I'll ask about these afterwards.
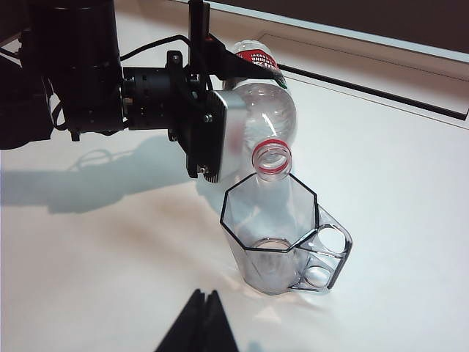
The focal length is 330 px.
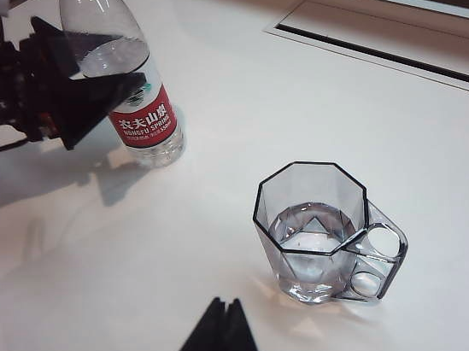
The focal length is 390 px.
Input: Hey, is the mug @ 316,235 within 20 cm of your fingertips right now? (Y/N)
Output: N
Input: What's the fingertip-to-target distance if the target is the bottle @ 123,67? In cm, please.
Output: About 30.1 cm
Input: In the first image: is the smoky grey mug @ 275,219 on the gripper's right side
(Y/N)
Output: Y
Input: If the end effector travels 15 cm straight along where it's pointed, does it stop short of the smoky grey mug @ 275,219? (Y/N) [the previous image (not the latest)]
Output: Y
